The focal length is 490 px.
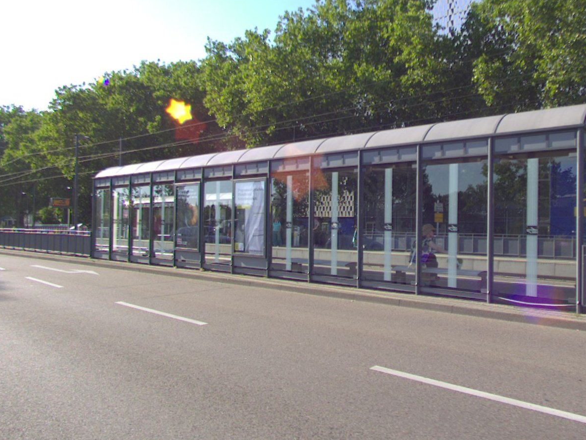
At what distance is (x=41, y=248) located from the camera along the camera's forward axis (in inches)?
875

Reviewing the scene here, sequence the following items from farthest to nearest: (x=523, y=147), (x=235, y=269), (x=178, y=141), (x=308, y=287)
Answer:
(x=178, y=141), (x=235, y=269), (x=308, y=287), (x=523, y=147)

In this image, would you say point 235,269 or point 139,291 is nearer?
point 139,291

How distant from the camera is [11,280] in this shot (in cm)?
1378

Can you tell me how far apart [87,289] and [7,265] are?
30.2 ft

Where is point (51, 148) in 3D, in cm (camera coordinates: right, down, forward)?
(-2606, -763, 5756)

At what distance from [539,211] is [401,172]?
431cm

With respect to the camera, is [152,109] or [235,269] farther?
[152,109]

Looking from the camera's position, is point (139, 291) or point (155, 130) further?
point (155, 130)

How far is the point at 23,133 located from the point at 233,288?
81102 millimetres

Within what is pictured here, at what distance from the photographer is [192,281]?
1273cm

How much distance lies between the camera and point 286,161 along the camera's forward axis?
11.2 meters

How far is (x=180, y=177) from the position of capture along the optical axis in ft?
47.7

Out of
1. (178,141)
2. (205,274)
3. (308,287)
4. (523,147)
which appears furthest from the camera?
(178,141)

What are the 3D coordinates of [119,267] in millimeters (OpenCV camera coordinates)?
(-5209, 1390, 15825)

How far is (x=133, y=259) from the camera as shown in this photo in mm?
16487

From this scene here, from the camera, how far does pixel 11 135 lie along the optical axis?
82.4 m

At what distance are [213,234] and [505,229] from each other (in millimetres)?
51224

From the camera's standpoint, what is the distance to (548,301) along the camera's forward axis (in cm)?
773

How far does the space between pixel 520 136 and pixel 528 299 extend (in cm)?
269

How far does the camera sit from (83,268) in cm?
1688

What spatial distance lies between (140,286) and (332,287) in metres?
4.69

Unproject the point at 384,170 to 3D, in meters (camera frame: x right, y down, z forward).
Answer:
(2.16, -1.13, 11.37)
